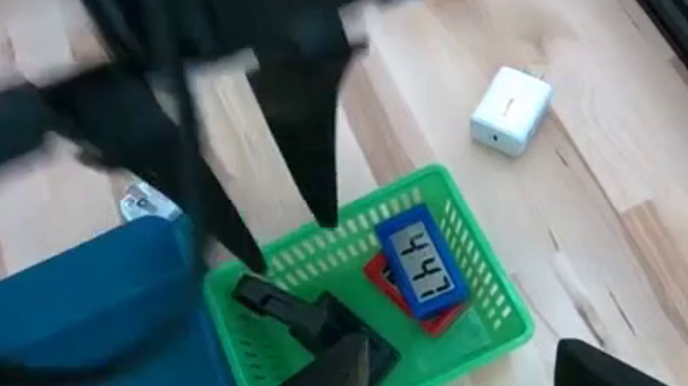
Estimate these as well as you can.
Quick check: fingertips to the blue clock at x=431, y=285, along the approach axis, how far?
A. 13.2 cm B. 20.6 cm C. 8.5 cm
B

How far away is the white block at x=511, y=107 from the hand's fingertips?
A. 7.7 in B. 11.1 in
B

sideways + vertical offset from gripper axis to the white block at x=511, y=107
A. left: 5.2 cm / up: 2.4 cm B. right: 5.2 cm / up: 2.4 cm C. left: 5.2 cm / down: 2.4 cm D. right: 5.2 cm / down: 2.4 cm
B

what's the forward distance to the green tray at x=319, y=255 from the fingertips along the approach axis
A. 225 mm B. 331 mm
A

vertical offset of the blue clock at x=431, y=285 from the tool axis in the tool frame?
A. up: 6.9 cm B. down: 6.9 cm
B

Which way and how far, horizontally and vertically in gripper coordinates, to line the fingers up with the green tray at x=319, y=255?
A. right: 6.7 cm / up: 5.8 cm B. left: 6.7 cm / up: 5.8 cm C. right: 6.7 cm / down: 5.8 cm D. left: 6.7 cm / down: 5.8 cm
D

